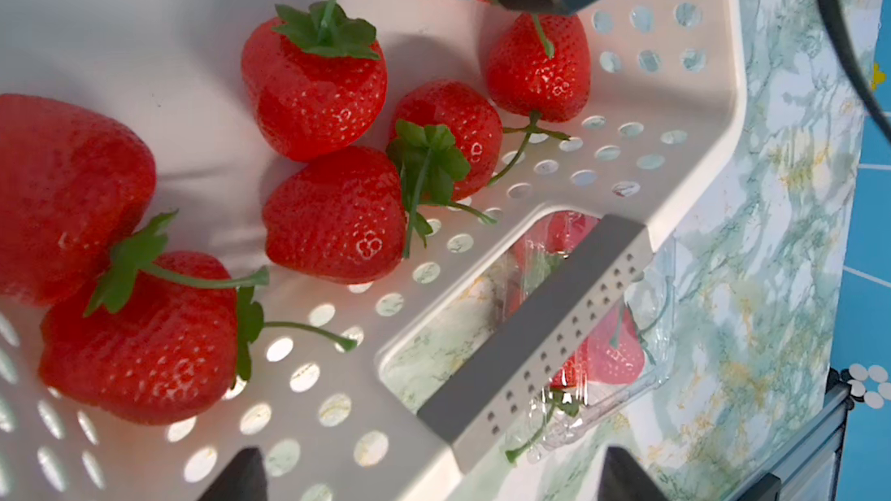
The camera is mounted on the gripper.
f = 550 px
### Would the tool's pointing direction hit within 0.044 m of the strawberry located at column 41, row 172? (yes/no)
no

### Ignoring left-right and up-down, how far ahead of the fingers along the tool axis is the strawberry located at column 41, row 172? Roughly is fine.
around 0.04 m

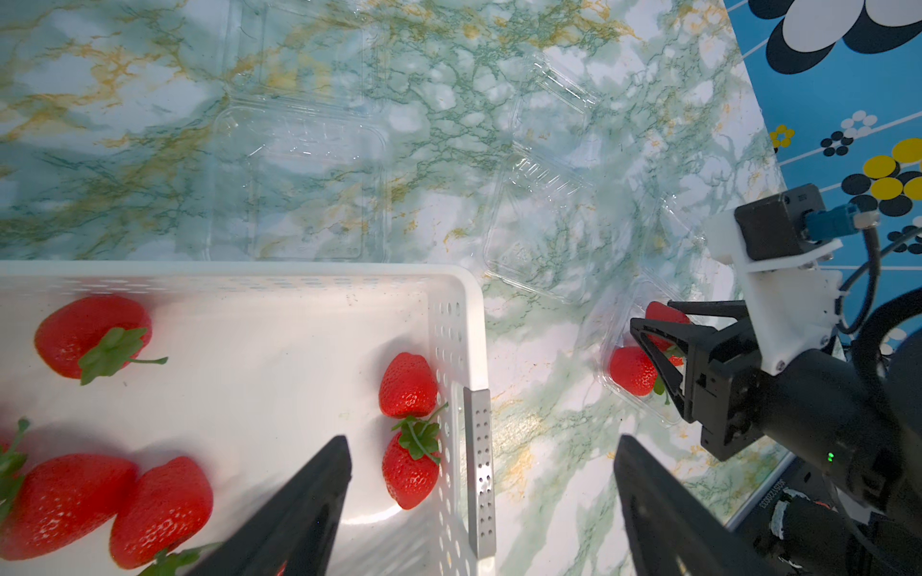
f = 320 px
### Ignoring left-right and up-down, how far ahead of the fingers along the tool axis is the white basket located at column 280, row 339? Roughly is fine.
around 0.11 m

